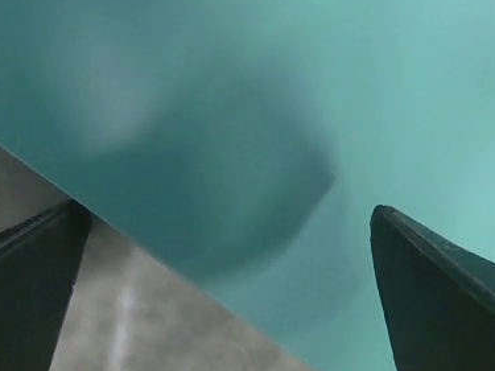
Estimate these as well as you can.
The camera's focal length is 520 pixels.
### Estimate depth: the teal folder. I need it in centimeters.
15.5

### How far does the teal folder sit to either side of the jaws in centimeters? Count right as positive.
0.8

